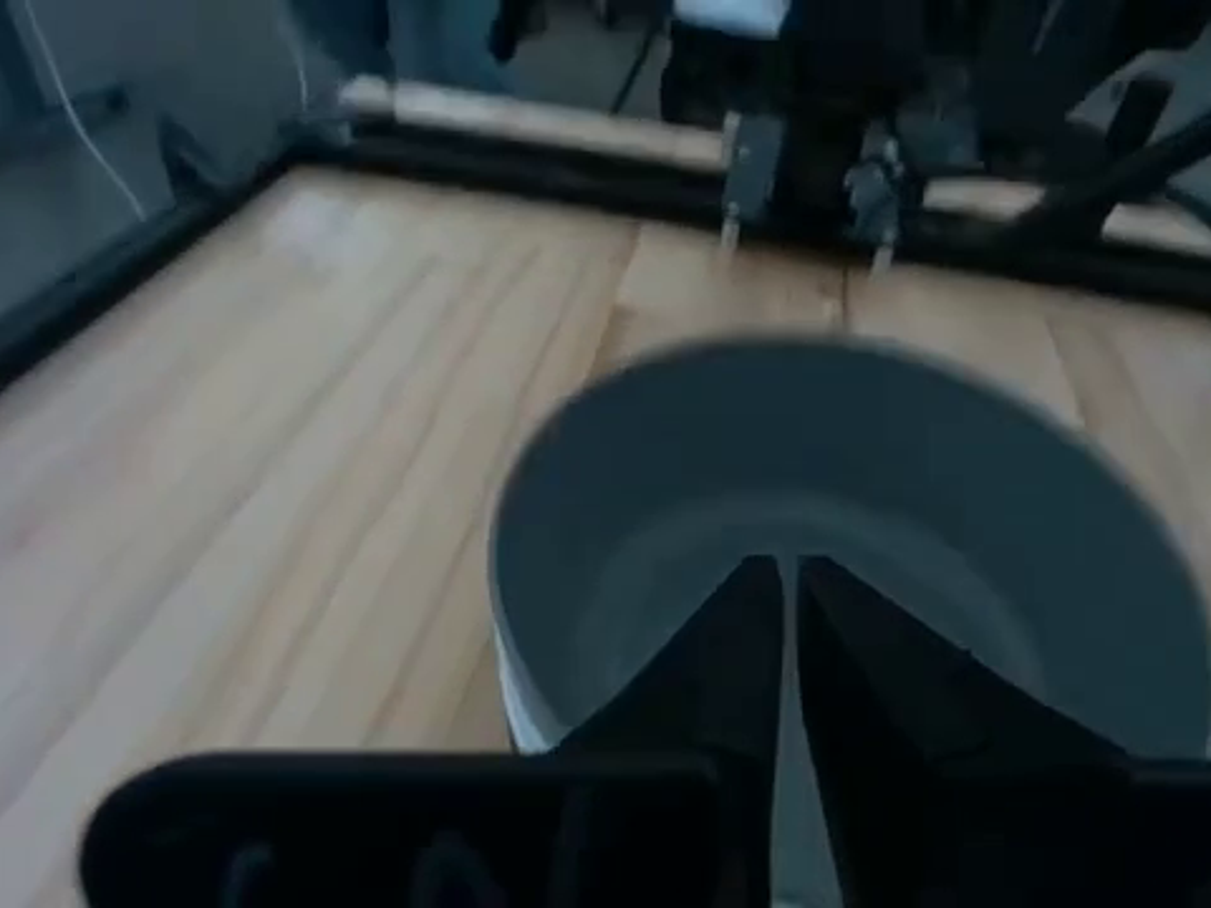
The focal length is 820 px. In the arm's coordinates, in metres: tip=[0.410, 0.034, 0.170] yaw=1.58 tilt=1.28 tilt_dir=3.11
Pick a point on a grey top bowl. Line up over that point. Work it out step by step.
Grey top bowl: pixel (927, 505)
Where the gripper would land: below the picture
Gap right in the picture: about 0.059 m
Gap up in the picture: about 0.115 m
Picture right, in the arm's axes = (cos(yaw), sin(yaw)) = (cos(1.58), sin(1.58)) = (-0.009, 1.000)
Picture up, in the arm's axes = (-sin(yaw), cos(yaw)) = (-1.000, -0.009)
Move = gap right * picture right + gap up * picture up = 0.059 * (-0.009, 1.000) + 0.115 * (-1.000, -0.009) = (-0.116, 0.058) m
New position = tip + move = (0.410, 0.034) + (-0.116, 0.058) = (0.294, 0.092) m
Length of the move = sqrt((-0.116)^2 + 0.058^2) = 0.130 m
Lined up before the move (within 0.02 m)? 0.130 >= 0.02, so no
